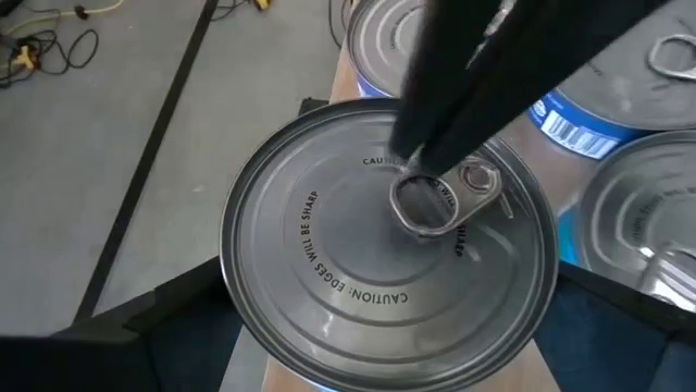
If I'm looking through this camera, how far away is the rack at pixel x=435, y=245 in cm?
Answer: Rack not visible.
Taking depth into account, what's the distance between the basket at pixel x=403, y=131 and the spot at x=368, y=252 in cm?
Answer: No basket in this image.
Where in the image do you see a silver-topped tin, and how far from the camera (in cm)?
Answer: x=393, y=235, 8.4 centimetres
